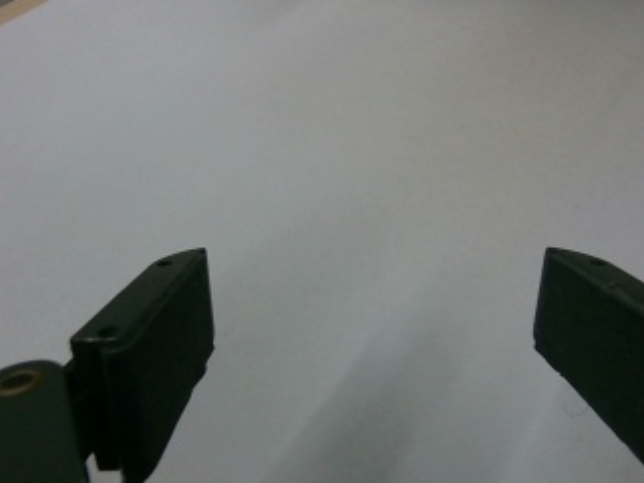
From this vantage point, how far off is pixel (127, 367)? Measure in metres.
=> 0.065
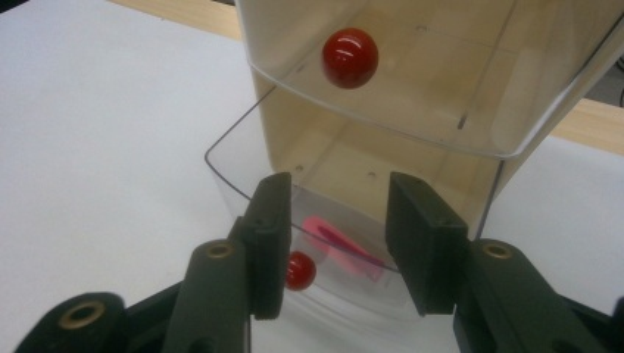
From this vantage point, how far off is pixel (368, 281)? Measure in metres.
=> 0.196
